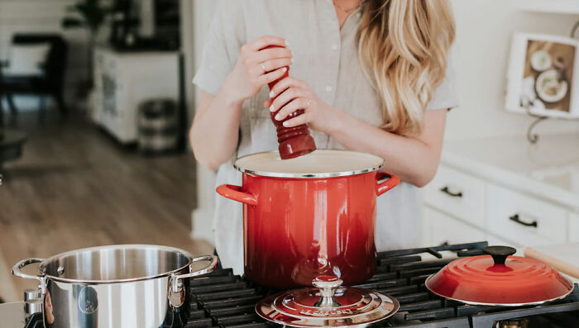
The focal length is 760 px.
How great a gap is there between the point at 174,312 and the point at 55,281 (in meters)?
0.13

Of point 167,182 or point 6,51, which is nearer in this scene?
point 167,182

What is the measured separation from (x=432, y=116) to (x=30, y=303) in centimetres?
80

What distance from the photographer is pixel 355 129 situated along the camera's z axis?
4.14ft

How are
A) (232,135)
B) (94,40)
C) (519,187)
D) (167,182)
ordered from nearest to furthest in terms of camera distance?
(232,135) < (519,187) < (167,182) < (94,40)

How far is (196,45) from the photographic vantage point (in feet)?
15.1

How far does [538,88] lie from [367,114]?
154 centimetres

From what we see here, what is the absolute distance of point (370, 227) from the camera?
3.29 feet

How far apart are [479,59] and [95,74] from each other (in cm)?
675

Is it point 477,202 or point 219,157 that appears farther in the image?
point 477,202

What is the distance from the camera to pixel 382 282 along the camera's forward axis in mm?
1021

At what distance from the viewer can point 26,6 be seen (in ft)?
33.7

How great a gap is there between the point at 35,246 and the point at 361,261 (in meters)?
3.92

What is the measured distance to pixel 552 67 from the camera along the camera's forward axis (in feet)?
8.93

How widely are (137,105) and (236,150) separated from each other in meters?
6.17

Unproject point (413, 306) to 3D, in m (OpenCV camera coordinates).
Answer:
(0.15, 0.17, 0.92)

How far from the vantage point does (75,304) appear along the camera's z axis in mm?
811

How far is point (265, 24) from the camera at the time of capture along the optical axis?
4.62 feet

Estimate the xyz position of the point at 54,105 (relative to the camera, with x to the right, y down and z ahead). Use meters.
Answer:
(-3.21, -0.80, 10.36)

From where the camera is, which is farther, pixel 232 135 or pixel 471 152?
pixel 471 152

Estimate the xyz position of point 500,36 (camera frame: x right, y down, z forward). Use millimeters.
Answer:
(797, -480, 2861)

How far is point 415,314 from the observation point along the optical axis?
2.89 ft

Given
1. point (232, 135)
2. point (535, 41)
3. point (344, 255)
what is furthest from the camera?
point (535, 41)
